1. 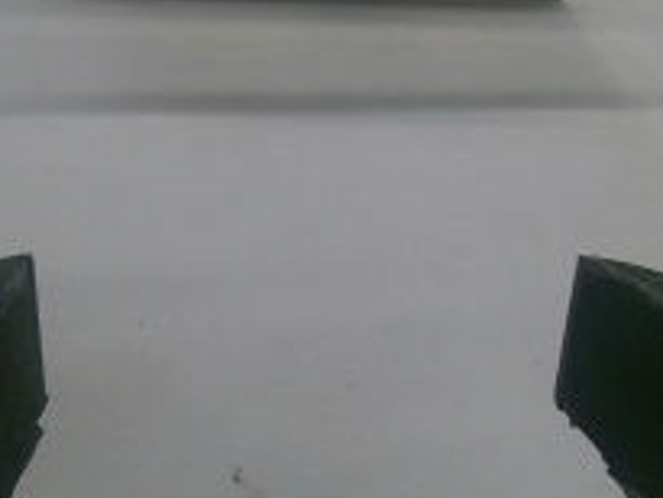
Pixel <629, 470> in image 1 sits 90 millimeters from the camera.
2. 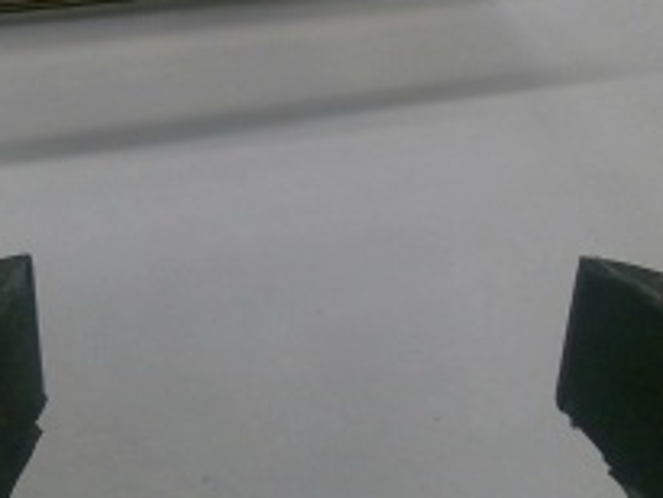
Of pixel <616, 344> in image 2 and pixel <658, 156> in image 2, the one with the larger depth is pixel <658, 156> in image 2.
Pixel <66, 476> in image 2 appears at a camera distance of 135 millimeters.
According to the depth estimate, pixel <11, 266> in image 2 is 89 millimeters from the camera.
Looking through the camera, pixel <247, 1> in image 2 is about 271 millimeters away.
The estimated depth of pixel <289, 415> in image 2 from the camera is 157 millimeters.
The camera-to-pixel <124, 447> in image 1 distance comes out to 144 millimeters.
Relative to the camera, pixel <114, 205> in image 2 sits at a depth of 189 millimeters.
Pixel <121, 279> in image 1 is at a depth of 174 millimeters.
